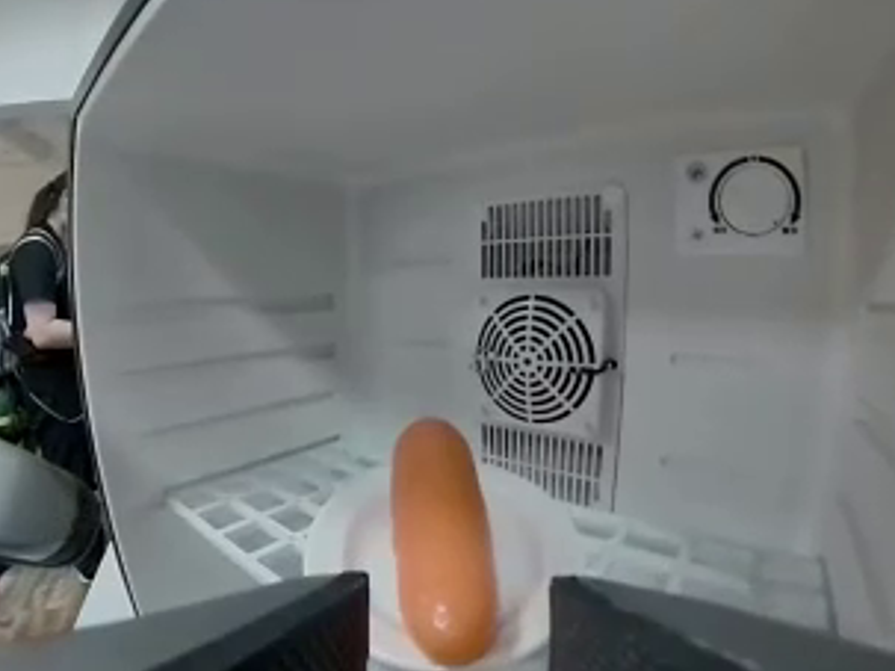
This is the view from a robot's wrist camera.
**Question:** More than 12 cm wide: is that true of the fan grille at (x=539, y=362)? (yes/no)
**Answer:** no

**Question:** Can you tell how far the fan grille at (x=539, y=362) is from the camera?
**Answer:** Along the camera's viewing axis, the fan grille at (x=539, y=362) is 27.8 cm out.

